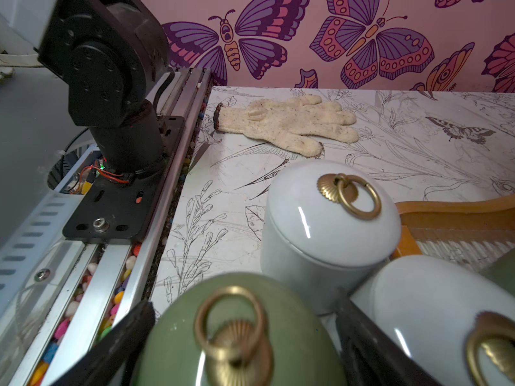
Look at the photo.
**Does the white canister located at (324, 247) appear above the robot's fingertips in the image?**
yes

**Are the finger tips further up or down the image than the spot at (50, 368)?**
up

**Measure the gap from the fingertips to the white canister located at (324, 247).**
5 cm

